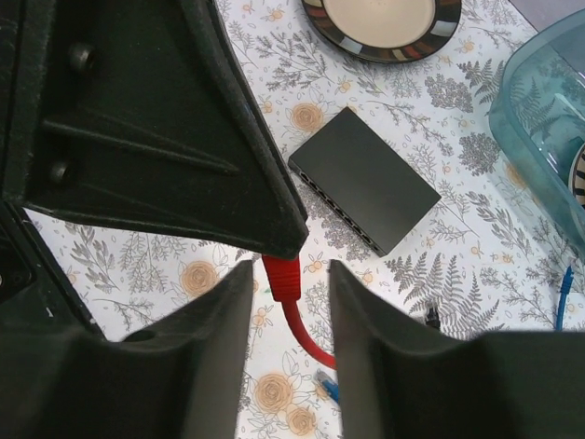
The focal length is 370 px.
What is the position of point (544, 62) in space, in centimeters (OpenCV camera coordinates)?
(35.6, -22.1, 51.1)

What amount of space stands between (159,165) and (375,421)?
0.271 feet

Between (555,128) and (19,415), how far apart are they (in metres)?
0.62

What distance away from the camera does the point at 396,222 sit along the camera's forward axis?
41.7cm

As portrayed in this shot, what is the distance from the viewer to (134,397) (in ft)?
0.16

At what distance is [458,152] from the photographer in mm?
473

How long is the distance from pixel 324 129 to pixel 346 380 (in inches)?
14.62

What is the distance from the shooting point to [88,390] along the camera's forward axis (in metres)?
0.04

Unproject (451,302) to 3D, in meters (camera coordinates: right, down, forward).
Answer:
(0.187, 0.098, 0.428)

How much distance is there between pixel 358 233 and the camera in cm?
43.6

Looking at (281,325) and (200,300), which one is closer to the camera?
(200,300)

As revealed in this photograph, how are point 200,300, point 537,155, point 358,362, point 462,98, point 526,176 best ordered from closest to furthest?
point 358,362, point 200,300, point 537,155, point 526,176, point 462,98

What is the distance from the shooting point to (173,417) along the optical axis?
0.06 meters

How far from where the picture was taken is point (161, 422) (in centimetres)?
5.8

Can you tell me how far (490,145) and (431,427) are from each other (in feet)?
1.68

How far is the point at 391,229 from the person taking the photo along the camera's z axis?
0.41 meters

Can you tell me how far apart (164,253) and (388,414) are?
386 mm

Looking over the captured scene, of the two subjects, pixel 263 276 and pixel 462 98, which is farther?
pixel 462 98

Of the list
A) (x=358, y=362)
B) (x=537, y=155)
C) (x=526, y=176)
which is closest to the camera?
(x=358, y=362)

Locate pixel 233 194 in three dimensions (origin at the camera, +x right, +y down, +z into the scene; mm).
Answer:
(-18, -8, 109)

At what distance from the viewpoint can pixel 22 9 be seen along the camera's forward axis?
0.232 ft

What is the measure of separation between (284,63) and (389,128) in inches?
6.35

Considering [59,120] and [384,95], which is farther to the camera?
[384,95]
